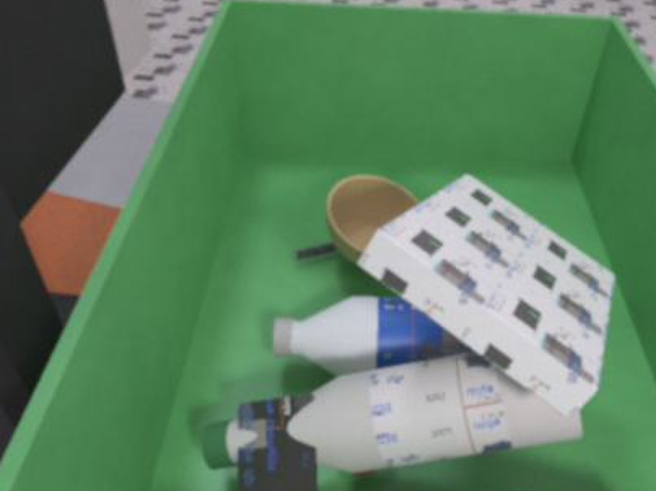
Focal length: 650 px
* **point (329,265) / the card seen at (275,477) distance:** 258 mm.
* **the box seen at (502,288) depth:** 326 mm.
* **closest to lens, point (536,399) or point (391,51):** Point (536,399).
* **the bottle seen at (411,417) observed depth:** 365 mm.
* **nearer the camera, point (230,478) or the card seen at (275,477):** The card seen at (275,477).
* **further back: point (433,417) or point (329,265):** Point (329,265).
